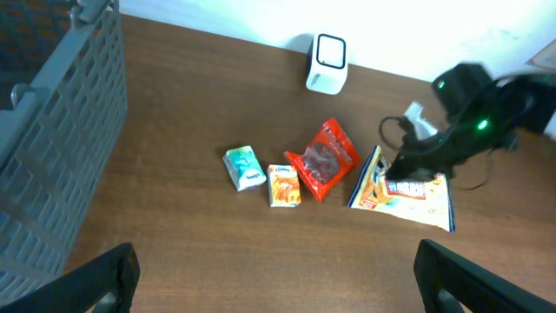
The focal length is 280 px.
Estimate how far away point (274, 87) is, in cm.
65.9
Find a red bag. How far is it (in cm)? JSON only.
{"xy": [328, 159], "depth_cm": 55.7}
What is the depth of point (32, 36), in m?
0.44
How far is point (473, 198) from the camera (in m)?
0.65
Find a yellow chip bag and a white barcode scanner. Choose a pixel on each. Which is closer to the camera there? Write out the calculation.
Yellow chip bag: at (282, 173), depth ≈ 51.1 cm
White barcode scanner: at (327, 56), depth ≈ 65.6 cm
Depths: 51.1 < 65.6
Closer to the camera: yellow chip bag
